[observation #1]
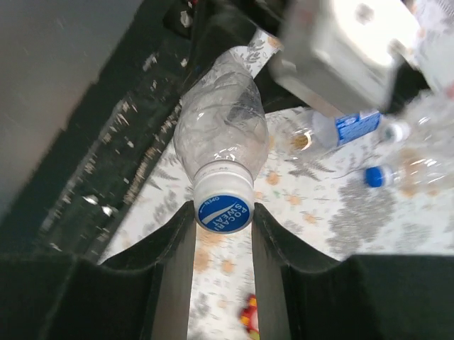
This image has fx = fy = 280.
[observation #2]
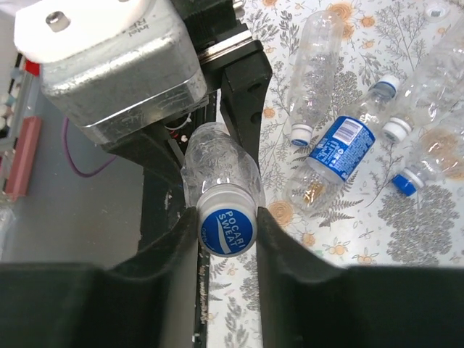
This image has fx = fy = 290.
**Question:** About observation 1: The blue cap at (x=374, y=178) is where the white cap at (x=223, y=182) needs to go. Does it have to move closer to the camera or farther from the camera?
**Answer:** farther

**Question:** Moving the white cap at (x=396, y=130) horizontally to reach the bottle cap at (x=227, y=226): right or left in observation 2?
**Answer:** left

